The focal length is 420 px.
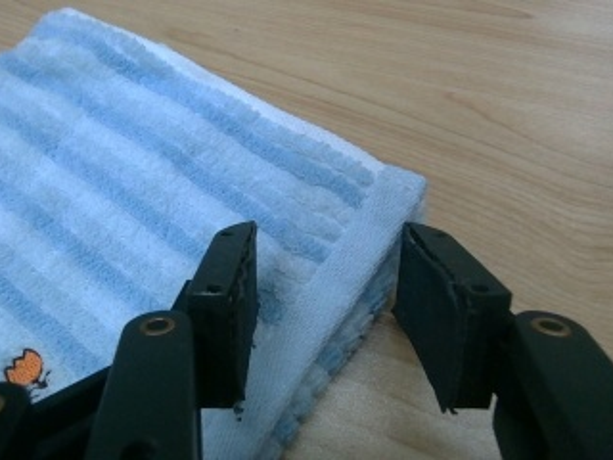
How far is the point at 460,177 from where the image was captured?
135mm

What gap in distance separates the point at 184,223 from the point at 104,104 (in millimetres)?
52

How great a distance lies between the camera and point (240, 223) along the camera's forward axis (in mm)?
103

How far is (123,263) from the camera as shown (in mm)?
106

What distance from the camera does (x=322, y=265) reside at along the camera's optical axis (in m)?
0.098

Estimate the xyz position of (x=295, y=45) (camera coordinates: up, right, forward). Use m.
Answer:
(0.074, -0.004, 0.166)

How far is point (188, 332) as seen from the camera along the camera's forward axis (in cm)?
6.2

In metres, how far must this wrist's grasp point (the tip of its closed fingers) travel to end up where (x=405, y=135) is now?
0.057

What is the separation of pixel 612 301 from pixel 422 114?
8.1 centimetres

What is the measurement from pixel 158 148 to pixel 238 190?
0.094ft

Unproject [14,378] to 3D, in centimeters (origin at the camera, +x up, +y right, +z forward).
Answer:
(-3.4, -6.8, 9.4)

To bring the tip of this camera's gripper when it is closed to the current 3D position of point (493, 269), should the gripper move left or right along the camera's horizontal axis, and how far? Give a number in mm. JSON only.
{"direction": "right", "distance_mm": 47}

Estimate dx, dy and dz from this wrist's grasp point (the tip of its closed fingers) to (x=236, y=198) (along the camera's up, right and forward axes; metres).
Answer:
(0.015, -0.025, 0.002)

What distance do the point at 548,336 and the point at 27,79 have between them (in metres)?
0.160

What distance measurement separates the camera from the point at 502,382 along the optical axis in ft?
0.226

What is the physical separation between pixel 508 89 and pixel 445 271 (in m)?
0.110

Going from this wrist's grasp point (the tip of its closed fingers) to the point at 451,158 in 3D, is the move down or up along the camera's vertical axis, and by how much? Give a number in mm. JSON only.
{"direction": "up", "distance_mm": 30}

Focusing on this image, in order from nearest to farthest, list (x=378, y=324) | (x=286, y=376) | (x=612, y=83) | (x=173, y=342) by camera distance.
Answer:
(x=173, y=342) < (x=286, y=376) < (x=378, y=324) < (x=612, y=83)

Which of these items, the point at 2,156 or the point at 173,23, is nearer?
the point at 2,156

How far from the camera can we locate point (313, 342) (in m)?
0.090

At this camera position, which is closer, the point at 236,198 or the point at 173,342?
the point at 173,342

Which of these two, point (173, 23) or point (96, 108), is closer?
point (96, 108)

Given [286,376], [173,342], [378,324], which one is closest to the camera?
[173,342]

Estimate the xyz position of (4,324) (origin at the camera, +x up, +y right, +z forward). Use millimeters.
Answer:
(-23, -73, 98)

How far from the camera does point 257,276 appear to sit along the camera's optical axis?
3.83 inches

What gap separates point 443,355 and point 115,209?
3.53 inches

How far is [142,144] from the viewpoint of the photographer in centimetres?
12.2
